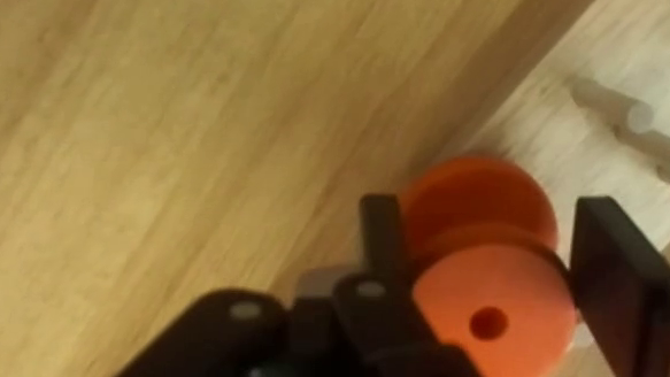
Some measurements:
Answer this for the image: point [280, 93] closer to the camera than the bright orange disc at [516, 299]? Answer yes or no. no
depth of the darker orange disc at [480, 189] 183 mm
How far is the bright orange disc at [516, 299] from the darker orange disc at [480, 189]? 29 mm
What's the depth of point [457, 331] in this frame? 166 mm
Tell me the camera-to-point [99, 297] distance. 198 mm
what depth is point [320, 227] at 199 mm
